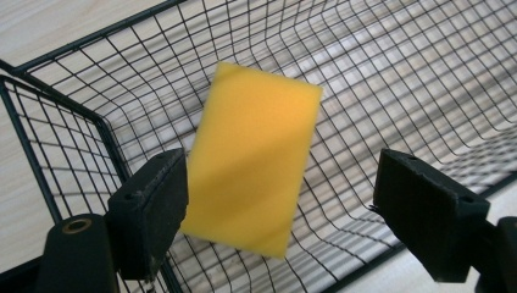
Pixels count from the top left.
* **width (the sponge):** 7 cm
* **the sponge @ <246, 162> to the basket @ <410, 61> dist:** 15 cm
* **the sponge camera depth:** 16 cm
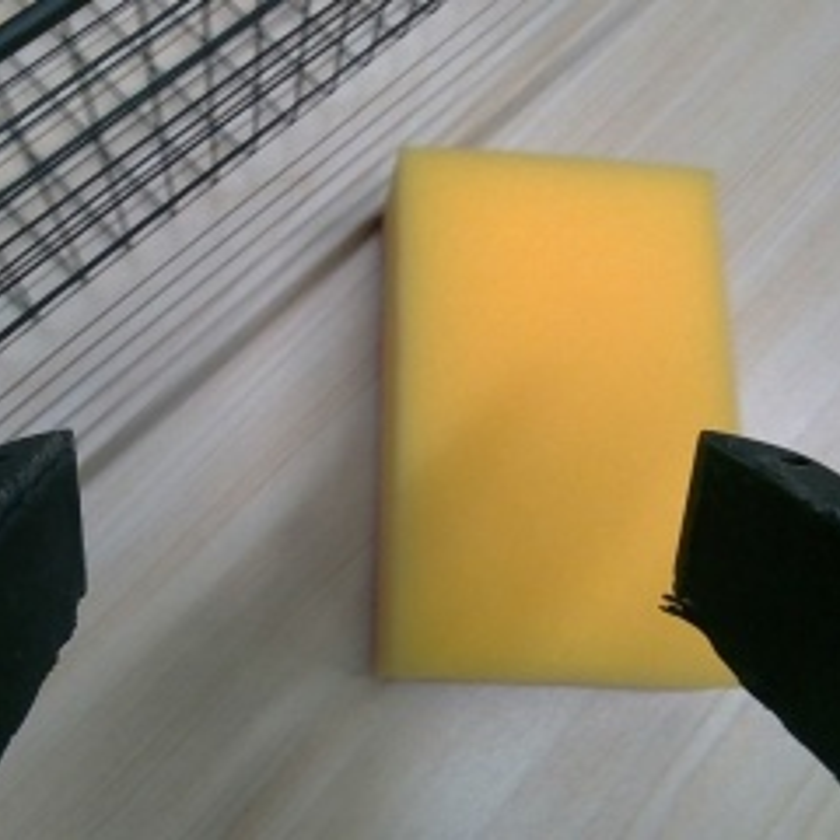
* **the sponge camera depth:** 15 cm
